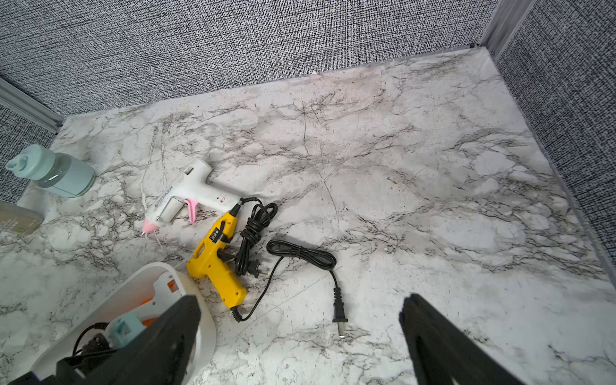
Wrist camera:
What's the range from the camera to the yellow glue gun seen at 216,266, in centimetres?
=> 34.3 centimetres
Is the yellow glue gun seen at 216,266 located on the left relative to the gripper in this image? Write 1 for yes and 0 for no.
=> 1
Which of the black label seen at 214,236 and the white glue gun seen at 197,194 is closer to the fingertips?
=> the black label
